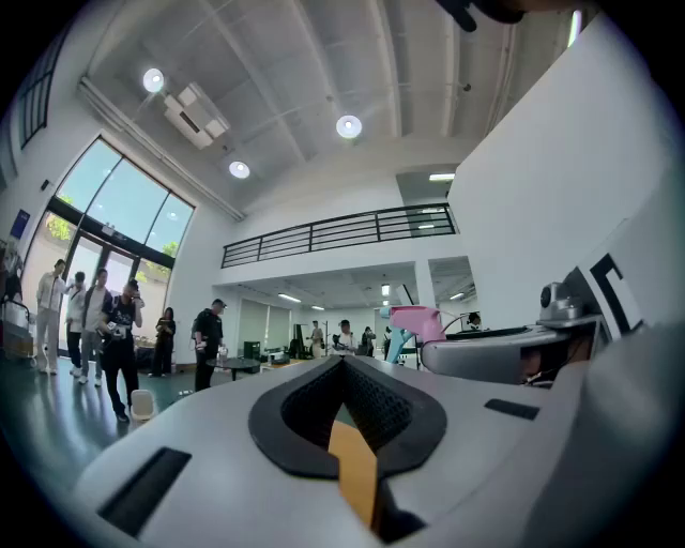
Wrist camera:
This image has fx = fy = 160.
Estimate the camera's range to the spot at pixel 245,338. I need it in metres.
3.946 metres.
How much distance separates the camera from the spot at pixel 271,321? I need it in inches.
201.4 inches.
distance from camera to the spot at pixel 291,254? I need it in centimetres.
298.5 centimetres.
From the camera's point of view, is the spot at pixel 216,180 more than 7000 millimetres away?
No.
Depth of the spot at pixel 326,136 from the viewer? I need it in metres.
2.952 metres.
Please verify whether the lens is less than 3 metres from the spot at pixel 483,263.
Yes.
